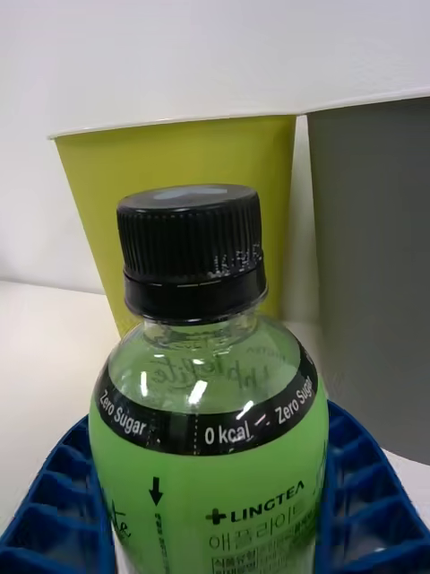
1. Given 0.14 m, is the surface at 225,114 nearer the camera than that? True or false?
False.
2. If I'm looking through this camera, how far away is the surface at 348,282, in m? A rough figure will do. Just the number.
0.23
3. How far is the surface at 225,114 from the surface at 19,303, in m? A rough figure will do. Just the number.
0.43
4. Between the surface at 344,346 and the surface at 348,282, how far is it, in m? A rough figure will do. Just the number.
0.05
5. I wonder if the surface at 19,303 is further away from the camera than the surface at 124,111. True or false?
True.
